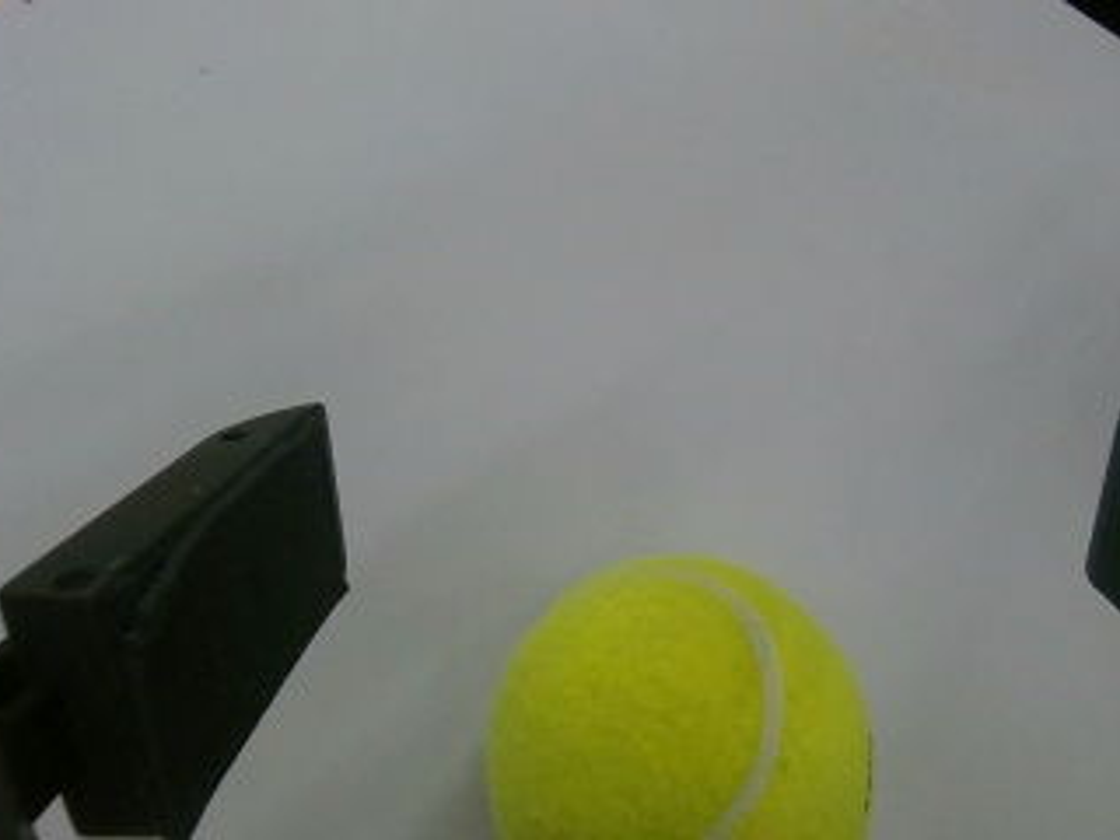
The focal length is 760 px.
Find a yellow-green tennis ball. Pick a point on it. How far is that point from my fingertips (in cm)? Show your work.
Where the fingertips would meet: pixel (701, 433), depth ≈ 11.2 cm
Yellow-green tennis ball: pixel (680, 733), depth ≈ 10.6 cm
Forward = object depth - fingertip depth = 10.6 - 11.2 = -0.6 cm
Right of the fingertips ≈ -0.3 cm
Down from the fingertips ≈ 4.2 cm
Straight-line distance = √(forward² + right² + down²) = √((-0.6)² + (-0.3)² + 4.2²) = 4.3 cm
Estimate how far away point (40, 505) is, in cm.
16.2
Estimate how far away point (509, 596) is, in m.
0.17
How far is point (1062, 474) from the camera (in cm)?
23.0
